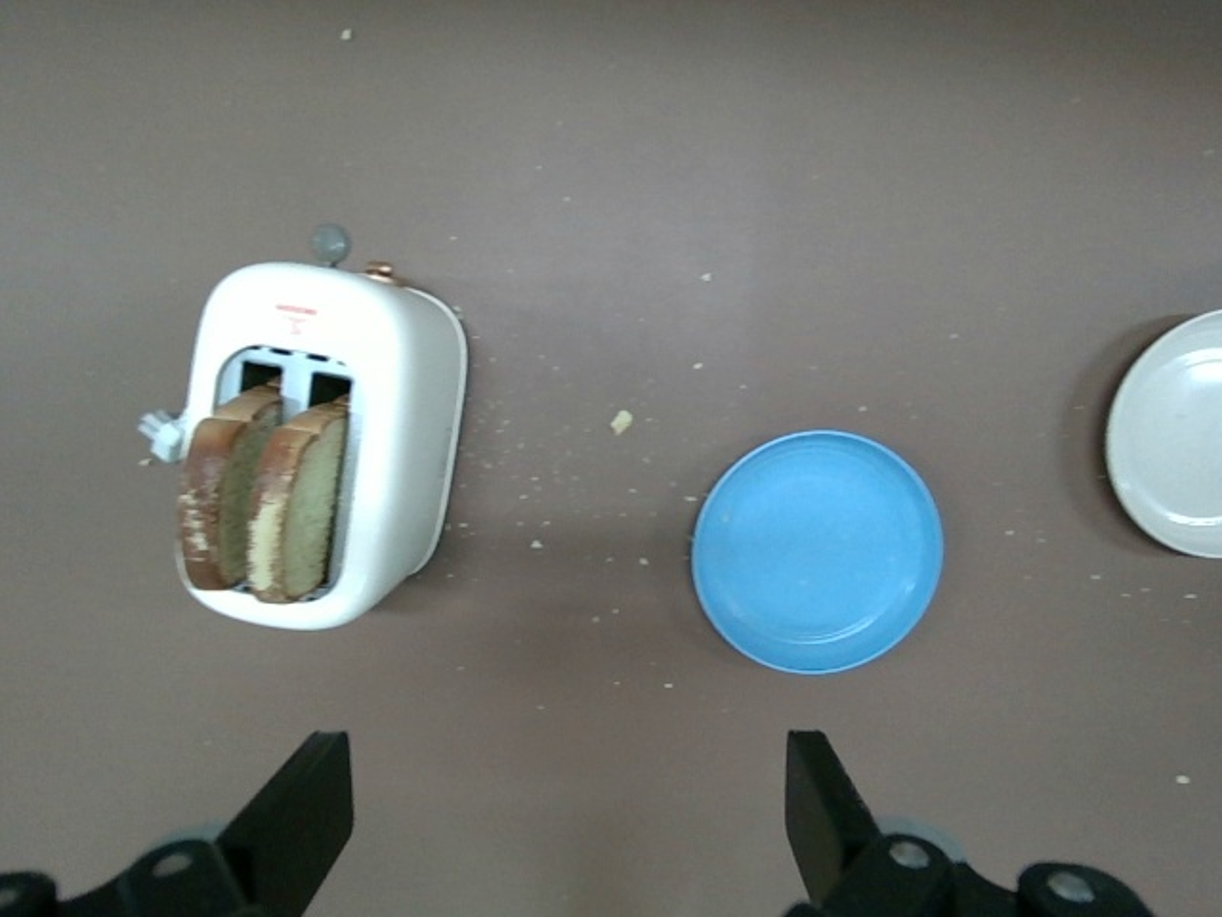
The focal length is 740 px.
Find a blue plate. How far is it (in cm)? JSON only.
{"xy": [816, 545], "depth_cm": 60.5}
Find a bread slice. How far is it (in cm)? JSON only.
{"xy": [231, 438], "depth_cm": 38.6}
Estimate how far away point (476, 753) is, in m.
0.64
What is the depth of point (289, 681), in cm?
62.5
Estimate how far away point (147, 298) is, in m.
0.58
